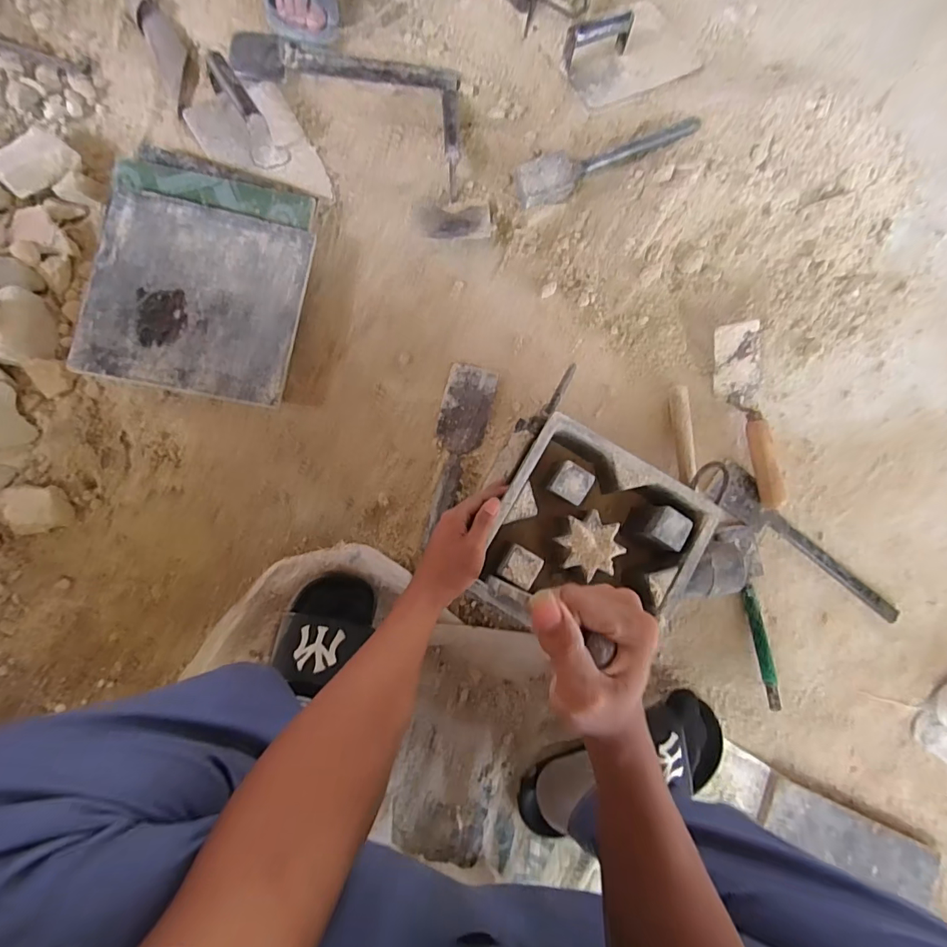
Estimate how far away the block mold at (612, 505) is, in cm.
57.2
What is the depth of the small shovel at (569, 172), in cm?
69.6
